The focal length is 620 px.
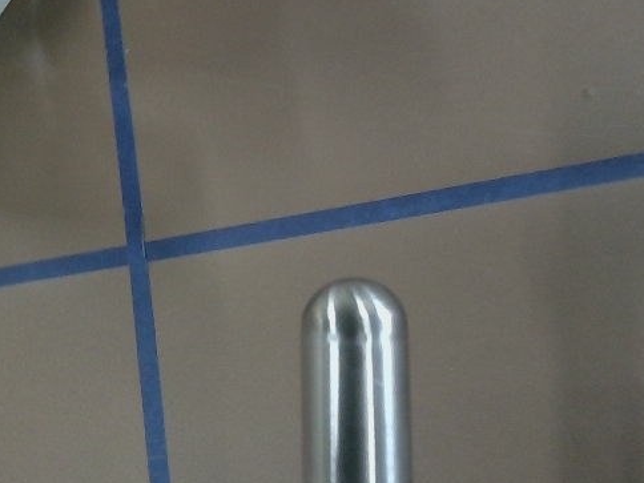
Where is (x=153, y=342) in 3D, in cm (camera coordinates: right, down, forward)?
(-7.7, 4.6, 28.3)

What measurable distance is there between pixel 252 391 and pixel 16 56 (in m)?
0.210

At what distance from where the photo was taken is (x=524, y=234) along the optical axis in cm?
24.9

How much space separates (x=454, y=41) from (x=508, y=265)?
0.097 m

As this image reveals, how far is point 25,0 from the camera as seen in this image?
1.044 ft

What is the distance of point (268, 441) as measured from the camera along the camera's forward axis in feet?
0.870

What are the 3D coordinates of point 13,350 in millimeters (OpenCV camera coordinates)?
(-150, 53, 300)

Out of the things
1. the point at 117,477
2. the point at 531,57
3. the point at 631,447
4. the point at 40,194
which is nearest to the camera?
the point at 631,447

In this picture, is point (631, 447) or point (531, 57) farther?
point (531, 57)

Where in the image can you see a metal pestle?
(355, 415)

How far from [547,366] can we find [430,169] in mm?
92

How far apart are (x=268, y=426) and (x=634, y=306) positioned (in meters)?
0.155

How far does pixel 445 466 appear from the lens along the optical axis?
0.247m

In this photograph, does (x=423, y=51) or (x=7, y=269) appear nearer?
(x=423, y=51)

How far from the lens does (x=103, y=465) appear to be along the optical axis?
282 millimetres

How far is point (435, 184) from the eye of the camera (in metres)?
0.260

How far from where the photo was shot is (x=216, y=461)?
0.884 ft

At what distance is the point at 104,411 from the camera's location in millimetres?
285
